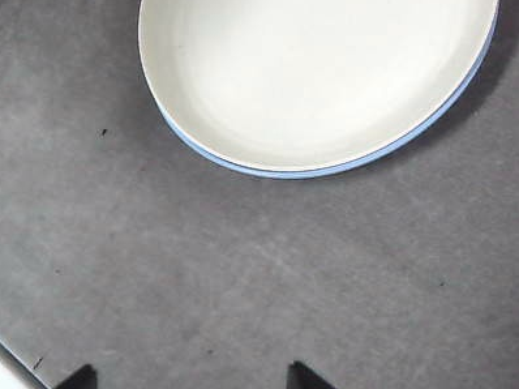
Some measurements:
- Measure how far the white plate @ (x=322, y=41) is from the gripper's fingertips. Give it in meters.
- I estimate 0.282 m.
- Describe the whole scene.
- A round, shallow white dish with a blue outer edge sits on a mottled grey surface, partly cut off by the top of the photo. Two dark, blurry gripper tips show at the bottom, and a pale edge is visible in the bottom-left corner. The rest of the surface is mostly bare, with a few small dark specks.
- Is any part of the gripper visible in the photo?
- Yes, two dark, blurry gripper tips can be seen at the edge of the photo.
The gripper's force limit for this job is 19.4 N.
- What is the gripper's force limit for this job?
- The gripper's force limit is 19.4 N.
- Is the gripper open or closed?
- The gripper is open, with a clear gap between its two tips.
